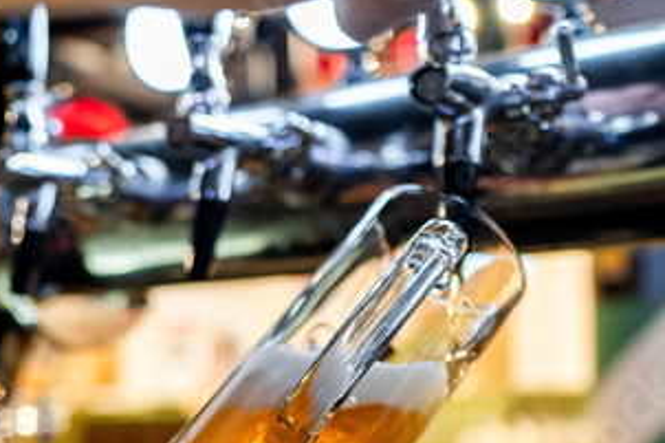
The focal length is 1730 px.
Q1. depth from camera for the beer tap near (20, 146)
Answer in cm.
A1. Approximately 91.9 cm

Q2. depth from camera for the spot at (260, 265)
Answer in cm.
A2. Approximately 90.0 cm

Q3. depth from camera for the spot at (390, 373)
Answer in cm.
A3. Approximately 64.4 cm

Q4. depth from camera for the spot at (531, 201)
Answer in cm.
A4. Approximately 78.4 cm

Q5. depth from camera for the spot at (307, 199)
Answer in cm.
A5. Approximately 85.5 cm

